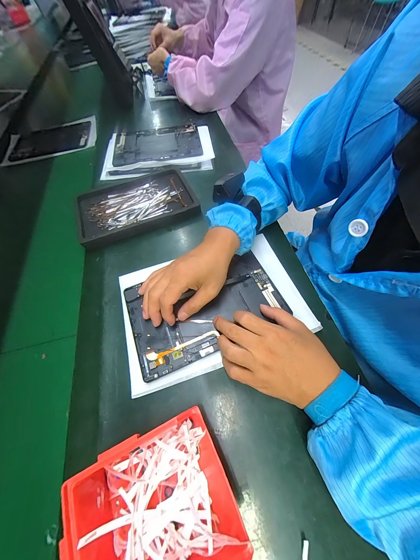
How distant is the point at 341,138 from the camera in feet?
0.80

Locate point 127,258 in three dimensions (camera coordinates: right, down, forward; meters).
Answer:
(-0.158, -0.041, 0.371)

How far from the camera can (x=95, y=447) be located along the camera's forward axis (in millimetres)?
231

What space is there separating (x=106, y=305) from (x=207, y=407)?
0.726 ft

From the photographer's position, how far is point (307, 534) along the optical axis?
19.4cm

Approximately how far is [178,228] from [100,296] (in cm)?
19.8

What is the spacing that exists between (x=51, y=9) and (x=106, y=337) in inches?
74.40

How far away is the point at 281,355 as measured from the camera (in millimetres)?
223

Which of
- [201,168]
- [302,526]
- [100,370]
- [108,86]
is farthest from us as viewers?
[108,86]

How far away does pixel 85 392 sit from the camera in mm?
264

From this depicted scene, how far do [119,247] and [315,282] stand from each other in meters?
0.38

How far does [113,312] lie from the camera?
1.045 ft

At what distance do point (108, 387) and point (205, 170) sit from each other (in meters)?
0.50

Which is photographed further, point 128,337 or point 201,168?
point 201,168

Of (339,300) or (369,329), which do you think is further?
(339,300)

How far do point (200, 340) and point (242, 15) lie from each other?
0.82m

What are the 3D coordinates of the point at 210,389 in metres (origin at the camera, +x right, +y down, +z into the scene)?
(0.001, 0.147, 0.260)

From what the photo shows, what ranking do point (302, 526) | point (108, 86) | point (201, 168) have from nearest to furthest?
point (302, 526) < point (201, 168) < point (108, 86)

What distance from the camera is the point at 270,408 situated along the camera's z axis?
0.25 m

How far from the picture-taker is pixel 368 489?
16.4 centimetres

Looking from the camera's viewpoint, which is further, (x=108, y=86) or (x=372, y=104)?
(x=108, y=86)

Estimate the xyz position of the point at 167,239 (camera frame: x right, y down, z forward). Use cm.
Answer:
(-8.5, -8.1, 38.7)

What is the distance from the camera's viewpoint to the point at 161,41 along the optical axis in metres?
0.76
